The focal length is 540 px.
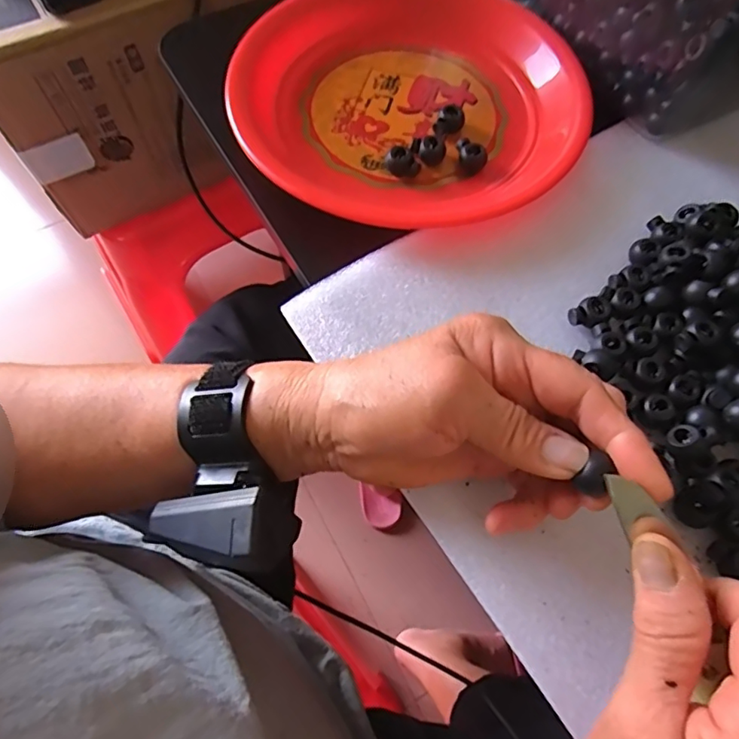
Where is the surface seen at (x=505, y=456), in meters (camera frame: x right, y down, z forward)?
(0.055, 0.035, 0.215)

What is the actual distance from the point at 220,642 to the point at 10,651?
0.301 ft

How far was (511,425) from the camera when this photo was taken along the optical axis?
0.210 metres

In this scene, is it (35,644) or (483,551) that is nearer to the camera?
(35,644)

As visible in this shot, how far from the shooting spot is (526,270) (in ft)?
1.028

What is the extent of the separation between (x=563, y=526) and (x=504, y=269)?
14.6 cm

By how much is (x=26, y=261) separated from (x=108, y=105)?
173.6cm

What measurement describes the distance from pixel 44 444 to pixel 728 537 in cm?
33.3

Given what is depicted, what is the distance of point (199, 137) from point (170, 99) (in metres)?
0.053

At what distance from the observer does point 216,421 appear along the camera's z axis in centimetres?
24.8

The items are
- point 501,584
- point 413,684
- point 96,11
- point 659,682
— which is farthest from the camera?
point 413,684

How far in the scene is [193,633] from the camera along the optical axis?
258mm

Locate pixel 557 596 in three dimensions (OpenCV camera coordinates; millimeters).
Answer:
(86, 103, 243)

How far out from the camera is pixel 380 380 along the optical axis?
21.9 cm

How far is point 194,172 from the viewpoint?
622 mm

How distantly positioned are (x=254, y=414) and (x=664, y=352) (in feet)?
0.717

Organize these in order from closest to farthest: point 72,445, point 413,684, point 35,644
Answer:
point 35,644 < point 72,445 < point 413,684

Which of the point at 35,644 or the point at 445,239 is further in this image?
the point at 445,239

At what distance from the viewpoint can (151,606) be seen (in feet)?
0.859

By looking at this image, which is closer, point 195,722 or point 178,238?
point 195,722

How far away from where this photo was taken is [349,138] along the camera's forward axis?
35.5 cm

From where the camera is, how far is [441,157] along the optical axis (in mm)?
344

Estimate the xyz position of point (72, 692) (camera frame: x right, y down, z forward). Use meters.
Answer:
(-0.104, 0.114, 0.193)
